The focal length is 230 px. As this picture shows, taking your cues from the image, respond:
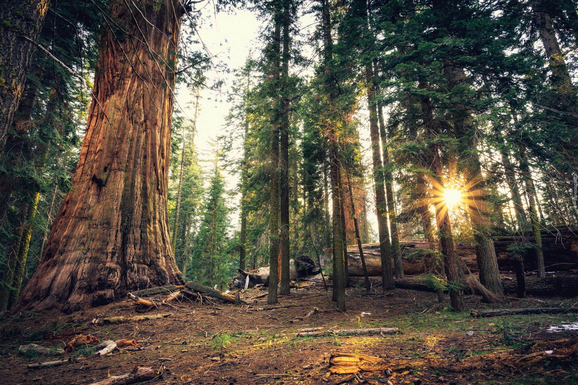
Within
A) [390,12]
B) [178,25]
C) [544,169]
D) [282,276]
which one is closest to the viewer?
[178,25]

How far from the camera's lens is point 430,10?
701 cm

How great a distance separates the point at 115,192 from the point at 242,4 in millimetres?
7250

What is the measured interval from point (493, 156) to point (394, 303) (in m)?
6.30

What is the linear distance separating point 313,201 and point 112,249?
28.7 feet

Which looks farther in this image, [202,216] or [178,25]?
[202,216]

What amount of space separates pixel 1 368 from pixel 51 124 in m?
7.13

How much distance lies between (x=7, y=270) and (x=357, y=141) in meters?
15.9

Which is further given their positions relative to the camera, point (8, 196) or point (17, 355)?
point (8, 196)

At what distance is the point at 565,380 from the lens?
2.20 metres

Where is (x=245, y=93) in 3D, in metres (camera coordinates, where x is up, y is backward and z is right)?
(6.22, -14.79, -2.75)

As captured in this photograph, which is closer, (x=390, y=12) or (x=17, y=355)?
(x=17, y=355)

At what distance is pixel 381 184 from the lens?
8.12 m

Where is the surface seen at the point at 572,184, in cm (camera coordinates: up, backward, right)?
(19, -588, 709)

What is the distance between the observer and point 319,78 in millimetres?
9203

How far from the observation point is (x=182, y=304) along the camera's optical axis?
7.36m

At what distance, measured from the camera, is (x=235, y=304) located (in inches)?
364

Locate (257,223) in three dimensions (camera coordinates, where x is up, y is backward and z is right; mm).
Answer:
(-1609, -12164, -1632)

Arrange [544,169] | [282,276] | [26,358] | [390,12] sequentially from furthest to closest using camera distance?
[282,276] → [390,12] → [544,169] → [26,358]

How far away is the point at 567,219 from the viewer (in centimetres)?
597

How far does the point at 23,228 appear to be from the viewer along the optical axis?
938 cm

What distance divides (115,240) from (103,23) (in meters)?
5.63

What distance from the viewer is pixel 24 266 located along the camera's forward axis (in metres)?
9.86
